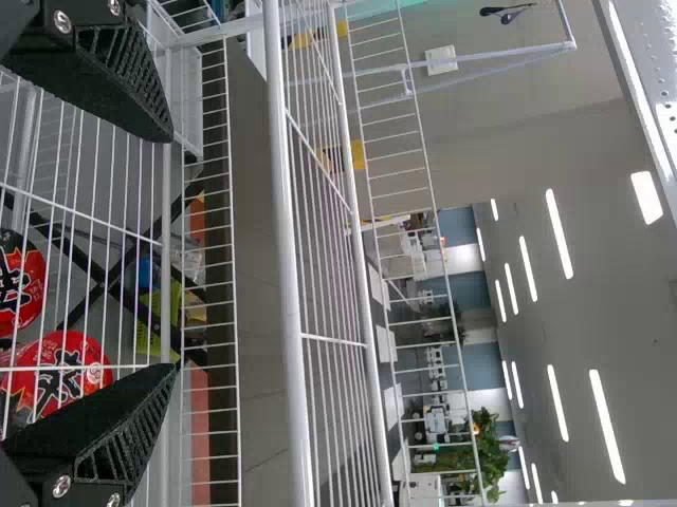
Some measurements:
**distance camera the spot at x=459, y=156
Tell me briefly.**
Roughly 1.77 m.

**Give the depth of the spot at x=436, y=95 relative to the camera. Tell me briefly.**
Around 1.66 m.

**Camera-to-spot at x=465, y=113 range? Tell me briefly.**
1.61 m.

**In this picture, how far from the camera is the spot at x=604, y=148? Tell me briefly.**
Roughly 1.81 m.

